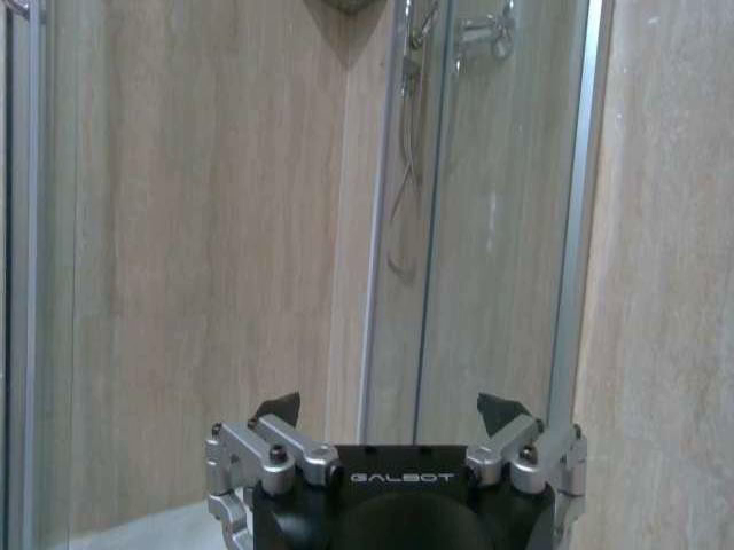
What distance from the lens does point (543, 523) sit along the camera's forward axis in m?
0.120

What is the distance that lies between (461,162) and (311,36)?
2.240ft

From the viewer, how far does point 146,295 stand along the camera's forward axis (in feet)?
3.439

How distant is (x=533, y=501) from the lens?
4.89 inches

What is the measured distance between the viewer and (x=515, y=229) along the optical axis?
82.1cm

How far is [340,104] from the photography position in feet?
4.488

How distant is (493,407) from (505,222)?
71.0 cm

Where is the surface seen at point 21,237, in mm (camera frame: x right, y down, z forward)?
(-819, -71, 874)

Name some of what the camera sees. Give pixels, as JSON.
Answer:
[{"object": "glass shower enclosure", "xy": [482, 229]}]

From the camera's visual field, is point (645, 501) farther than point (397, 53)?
No

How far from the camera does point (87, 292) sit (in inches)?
37.88

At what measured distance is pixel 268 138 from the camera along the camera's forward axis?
1.226 meters

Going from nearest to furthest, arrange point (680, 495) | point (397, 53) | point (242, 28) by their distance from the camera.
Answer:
point (680, 495) < point (397, 53) < point (242, 28)

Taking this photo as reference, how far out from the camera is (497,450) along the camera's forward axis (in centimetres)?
13.6

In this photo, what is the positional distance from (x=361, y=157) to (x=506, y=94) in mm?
550

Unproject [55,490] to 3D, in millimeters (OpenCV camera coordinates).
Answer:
(-796, 406, 939)

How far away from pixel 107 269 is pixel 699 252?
1279 millimetres

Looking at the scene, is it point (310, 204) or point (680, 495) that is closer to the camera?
point (680, 495)
